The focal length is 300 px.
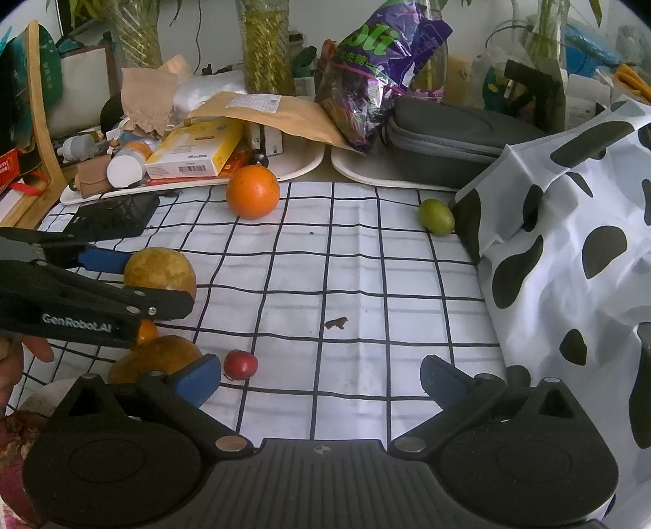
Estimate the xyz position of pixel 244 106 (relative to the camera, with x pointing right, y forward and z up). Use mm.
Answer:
(-84, 287, 194)

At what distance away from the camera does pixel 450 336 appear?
203 mm

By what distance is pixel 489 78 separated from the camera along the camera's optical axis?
0.312 metres

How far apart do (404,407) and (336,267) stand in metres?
0.122

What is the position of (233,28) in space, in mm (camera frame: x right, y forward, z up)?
(-266, 650, 771)

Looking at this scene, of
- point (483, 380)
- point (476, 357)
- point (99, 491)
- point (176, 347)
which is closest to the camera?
point (99, 491)

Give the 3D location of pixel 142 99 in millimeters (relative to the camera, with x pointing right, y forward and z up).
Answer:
(-249, 313, 257)

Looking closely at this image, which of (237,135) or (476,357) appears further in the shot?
(237,135)

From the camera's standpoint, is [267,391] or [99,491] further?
[267,391]

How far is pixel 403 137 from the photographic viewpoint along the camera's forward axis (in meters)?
0.263

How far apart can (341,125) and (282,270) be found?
0.641 feet

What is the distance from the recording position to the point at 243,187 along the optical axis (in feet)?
0.856

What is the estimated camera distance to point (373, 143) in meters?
0.326

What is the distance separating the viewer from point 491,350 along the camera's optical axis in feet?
0.634

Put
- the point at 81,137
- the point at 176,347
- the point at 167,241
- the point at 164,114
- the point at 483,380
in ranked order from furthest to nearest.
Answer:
1. the point at 81,137
2. the point at 164,114
3. the point at 167,241
4. the point at 176,347
5. the point at 483,380

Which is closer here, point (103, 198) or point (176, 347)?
point (176, 347)

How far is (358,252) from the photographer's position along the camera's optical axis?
255 mm

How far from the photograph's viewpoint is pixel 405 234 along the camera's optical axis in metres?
0.267

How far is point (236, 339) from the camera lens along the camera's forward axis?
0.208m

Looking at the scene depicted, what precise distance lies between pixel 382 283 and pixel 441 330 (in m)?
0.058

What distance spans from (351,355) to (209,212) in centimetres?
21.0

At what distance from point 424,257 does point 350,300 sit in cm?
7.9

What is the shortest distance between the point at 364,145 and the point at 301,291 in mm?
196
